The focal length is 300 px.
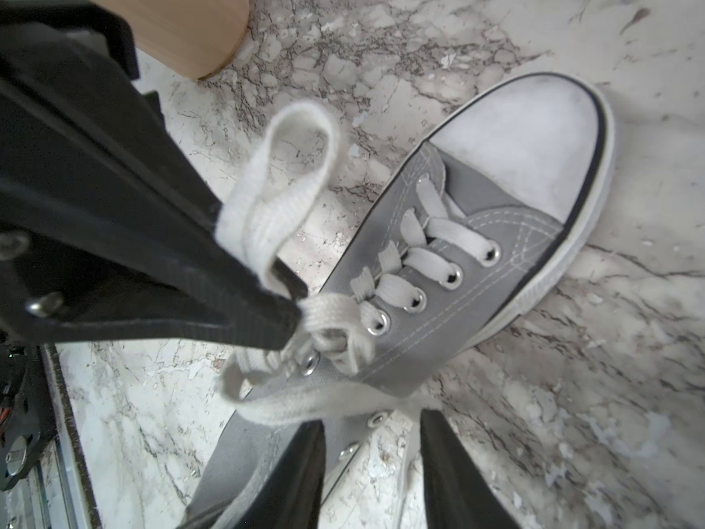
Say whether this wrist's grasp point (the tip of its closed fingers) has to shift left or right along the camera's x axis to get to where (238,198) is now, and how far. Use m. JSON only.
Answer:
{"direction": "left", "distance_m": 0.029}

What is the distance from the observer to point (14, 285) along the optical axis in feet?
0.22

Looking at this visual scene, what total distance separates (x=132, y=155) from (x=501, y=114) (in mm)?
127

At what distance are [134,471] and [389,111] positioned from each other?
1.021ft

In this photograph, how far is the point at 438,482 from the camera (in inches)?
3.08

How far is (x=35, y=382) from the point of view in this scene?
1.011 feet

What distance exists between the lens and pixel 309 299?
7.4cm

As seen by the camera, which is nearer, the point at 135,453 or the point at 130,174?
the point at 130,174

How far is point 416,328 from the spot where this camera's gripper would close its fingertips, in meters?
0.04

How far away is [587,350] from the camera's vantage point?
124 millimetres

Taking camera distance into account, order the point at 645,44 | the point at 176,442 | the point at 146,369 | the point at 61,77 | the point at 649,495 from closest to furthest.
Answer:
1. the point at 61,77
2. the point at 649,495
3. the point at 645,44
4. the point at 176,442
5. the point at 146,369

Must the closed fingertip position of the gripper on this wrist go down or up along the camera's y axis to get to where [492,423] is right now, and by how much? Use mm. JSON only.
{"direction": "down", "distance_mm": 18}

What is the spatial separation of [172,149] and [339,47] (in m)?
0.22

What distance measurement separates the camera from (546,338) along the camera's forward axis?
0.431 feet

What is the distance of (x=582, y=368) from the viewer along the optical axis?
0.12 meters

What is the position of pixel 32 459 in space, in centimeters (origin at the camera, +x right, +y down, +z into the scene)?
(-29.0, 16.5, 28.2)

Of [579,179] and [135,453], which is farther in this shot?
[135,453]

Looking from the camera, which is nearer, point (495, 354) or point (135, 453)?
point (495, 354)

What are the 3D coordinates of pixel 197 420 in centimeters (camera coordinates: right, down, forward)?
(-11.0, 10.3, 21.5)

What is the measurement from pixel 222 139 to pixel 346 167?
0.15 metres

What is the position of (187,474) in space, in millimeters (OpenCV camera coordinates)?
(-113, 134, 208)

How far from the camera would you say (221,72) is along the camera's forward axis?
1.011 ft

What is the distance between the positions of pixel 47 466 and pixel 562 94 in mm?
455

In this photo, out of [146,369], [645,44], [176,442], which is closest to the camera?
[645,44]

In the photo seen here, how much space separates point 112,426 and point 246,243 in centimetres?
29.2

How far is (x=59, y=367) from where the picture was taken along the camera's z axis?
1.036ft

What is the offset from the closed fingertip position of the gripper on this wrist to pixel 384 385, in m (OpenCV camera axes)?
(0.007, -0.008, 0.017)
